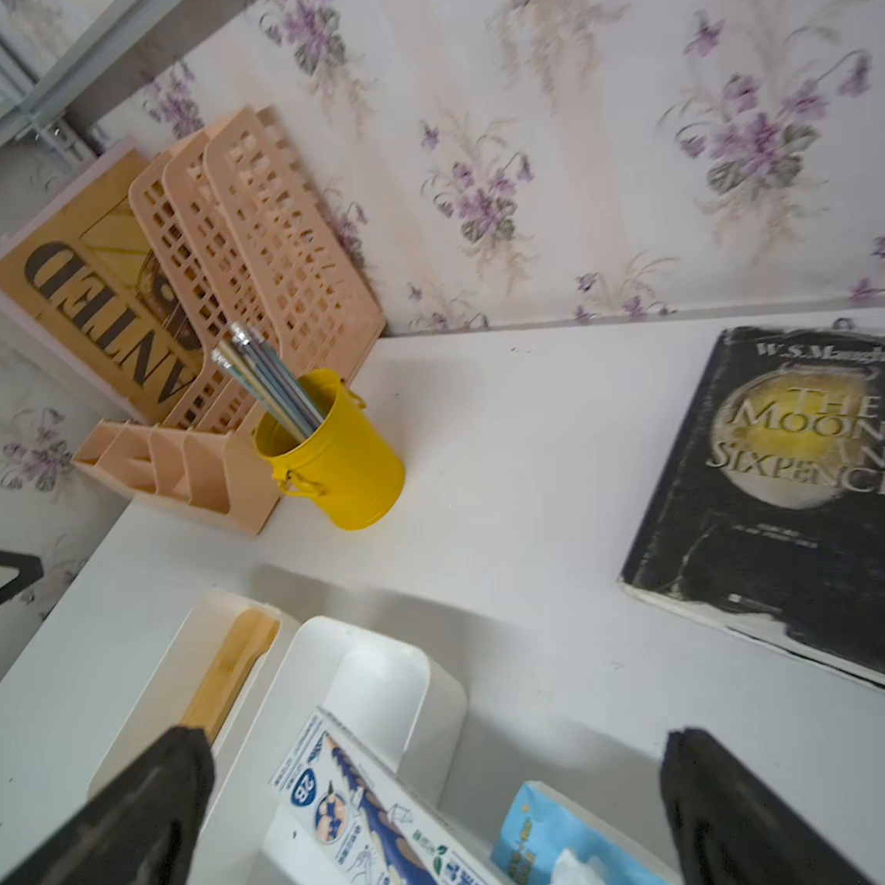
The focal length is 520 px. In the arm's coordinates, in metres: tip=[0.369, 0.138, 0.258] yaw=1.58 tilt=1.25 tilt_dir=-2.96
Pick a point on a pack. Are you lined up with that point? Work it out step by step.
Pack: at (544, 834)
Going straight down, the gripper lands at: (636, 882)
Gap right in the image ~ -0.038 m
Gap up in the image ~ 0.018 m
Image right, in the arm's axes = (cos(yaw), sin(yaw)) = (cos(1.58), sin(1.58)) = (-0.009, 1.000)
Image up, in the arm's axes = (-sin(yaw), cos(yaw)) = (-1.000, -0.009)
Move = gap right * image right + gap up * image up = -0.038 * (-0.009, 1.000) + 0.018 * (-1.000, -0.009) = (-0.018, -0.038) m
New position = tip + move = (0.369, 0.138) + (-0.018, -0.038) = (0.351, 0.100) m
Length of the move = sqrt((-0.018)**2 + (-0.038)**2) = 0.042 m
Lined up (within 0.02 m)? 0.042 >= 0.02, so no
